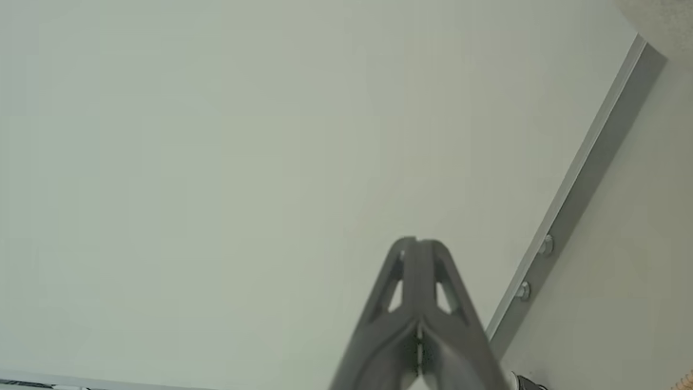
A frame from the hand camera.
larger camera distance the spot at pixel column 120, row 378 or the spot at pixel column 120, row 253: The spot at pixel column 120, row 378.
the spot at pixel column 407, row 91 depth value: 62.4cm.
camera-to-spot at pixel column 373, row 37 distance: 59.1cm.
